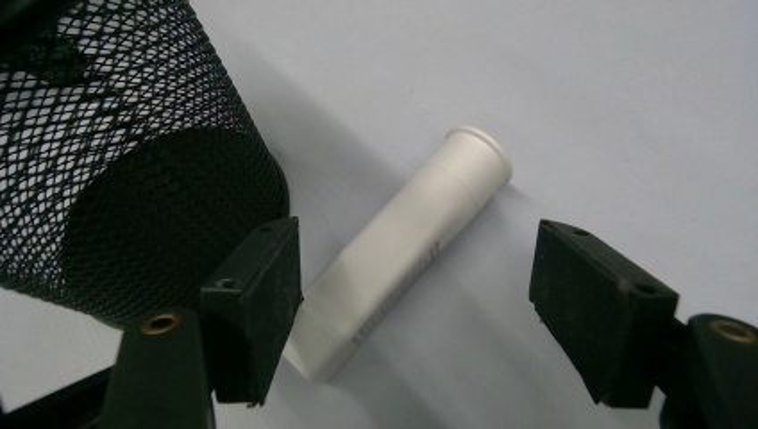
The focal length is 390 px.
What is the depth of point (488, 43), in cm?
17.8
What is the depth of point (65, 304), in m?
0.100
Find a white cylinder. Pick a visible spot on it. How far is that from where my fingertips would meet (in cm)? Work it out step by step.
Where the fingertips would meet: at (409, 236), depth ~ 11.2 cm
White cylinder: at (358, 286), depth ~ 10.8 cm
Ahead = object depth - fingertip depth = 10.8 - 11.2 = -0.4 cm
Right of the fingertips ~ -1.4 cm
Down from the fingertips ~ 1.4 cm
Straight-line distance = sqrt(ahead**2 + right**2 + down**2) = sqrt((-0.4)**2 + (-1.4)**2 + 1.4**2) = 2.0 cm
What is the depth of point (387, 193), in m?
0.145
